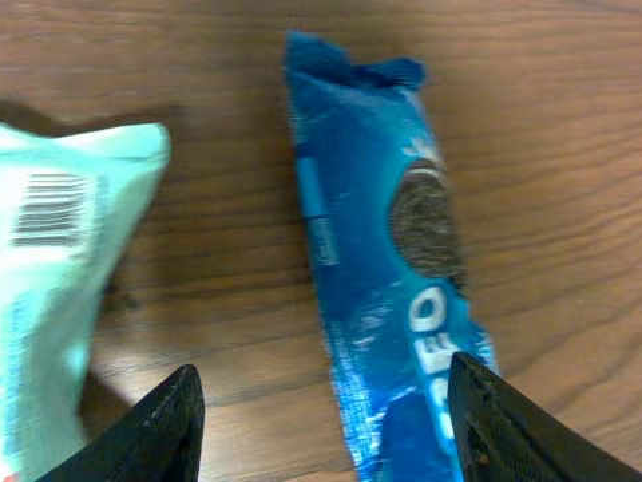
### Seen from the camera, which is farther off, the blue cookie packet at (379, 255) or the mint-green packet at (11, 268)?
the blue cookie packet

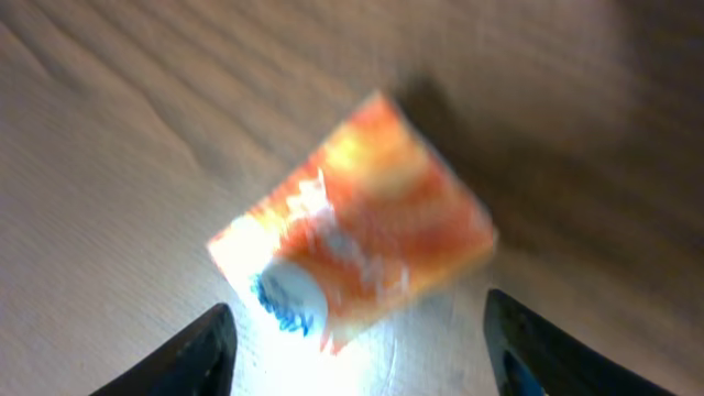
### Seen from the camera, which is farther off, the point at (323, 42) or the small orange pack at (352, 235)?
the point at (323, 42)

